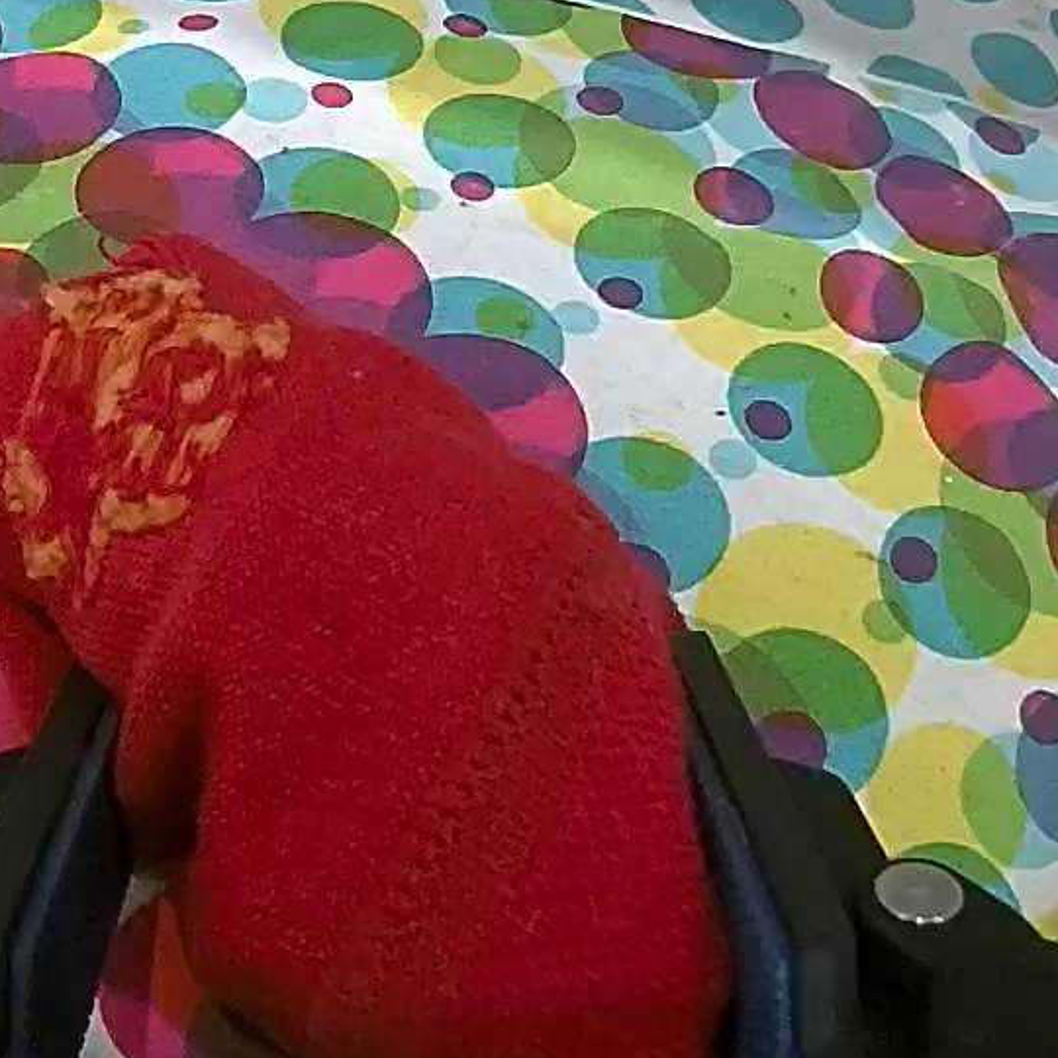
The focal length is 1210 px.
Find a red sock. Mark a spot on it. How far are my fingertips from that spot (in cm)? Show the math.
Where the fingertips would meet: pixel (407, 687), depth ≈ 12.9 cm
Red sock: pixel (383, 692), depth ≈ 8.7 cm
Ahead = object depth - fingertip depth = 8.7 - 12.9 = -4.2 cm
Right of the fingertips ≈ -0.2 cm
Down from the fingertips ≈ -1.1 cm
Total distance = √(ahead² + right² + down²) = √((-4.2)² + (-0.2)² + (-1.1)²) = 4.3 cm
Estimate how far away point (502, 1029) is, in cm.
7.8
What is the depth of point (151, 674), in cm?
8.9
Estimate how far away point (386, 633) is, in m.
0.089
